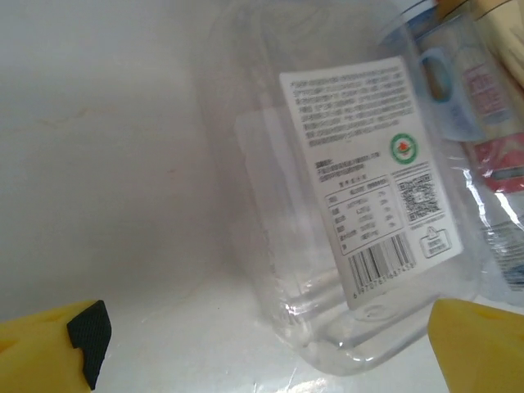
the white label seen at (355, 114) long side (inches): 3.3
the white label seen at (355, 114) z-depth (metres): 0.120
